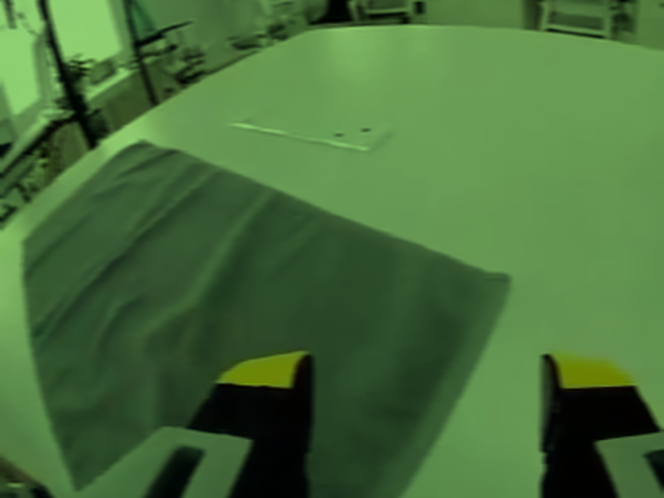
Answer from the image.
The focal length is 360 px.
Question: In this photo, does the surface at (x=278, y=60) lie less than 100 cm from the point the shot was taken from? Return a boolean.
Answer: True

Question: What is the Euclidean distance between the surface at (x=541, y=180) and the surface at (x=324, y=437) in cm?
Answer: It's about 27.2 cm.

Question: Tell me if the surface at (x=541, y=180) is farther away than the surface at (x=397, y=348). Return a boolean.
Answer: True

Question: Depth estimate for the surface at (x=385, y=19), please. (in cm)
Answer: The surface at (x=385, y=19) sits about 244.7 cm away.

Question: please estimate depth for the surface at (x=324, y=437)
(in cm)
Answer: It's 18.7 cm away.

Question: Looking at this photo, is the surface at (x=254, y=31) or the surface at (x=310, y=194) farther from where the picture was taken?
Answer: Farther: the surface at (x=254, y=31)

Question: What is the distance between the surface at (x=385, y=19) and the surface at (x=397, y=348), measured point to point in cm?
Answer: Best guess: 292.7 cm.

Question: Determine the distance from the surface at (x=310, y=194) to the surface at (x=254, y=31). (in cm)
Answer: roughly 336.8 cm

